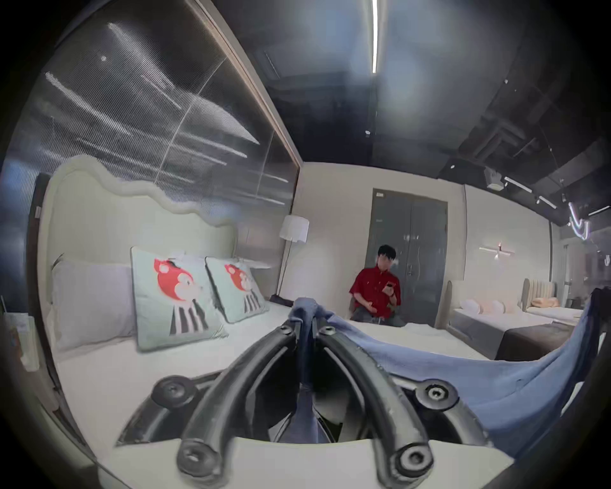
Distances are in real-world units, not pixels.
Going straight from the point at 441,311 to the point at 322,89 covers 13.7ft.
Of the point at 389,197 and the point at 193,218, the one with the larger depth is the point at 389,197.
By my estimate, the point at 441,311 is 7.8ft from the camera.
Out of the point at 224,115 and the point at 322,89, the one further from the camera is the point at 322,89.
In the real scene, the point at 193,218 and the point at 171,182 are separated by 1.0ft, point to point.
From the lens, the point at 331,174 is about 10.4ft away.
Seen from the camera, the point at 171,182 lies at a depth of 2.9ft.
